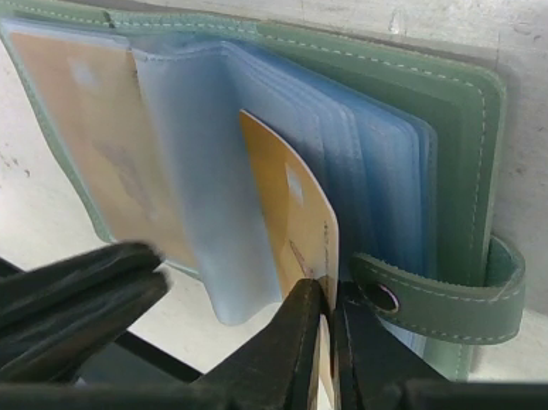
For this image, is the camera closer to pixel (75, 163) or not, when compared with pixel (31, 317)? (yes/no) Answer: No
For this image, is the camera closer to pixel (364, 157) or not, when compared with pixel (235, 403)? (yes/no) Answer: No
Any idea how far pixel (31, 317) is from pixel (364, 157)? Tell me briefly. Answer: They're about 73 mm apart.
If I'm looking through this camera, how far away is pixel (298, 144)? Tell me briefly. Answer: Somewhere near 127 mm.
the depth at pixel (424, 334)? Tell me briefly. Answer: About 127 mm.
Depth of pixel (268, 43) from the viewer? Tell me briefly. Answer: It's 125 mm away.
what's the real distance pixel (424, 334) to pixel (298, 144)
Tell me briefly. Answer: I'd say 53 mm.
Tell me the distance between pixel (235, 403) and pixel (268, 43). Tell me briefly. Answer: 100 mm or so.
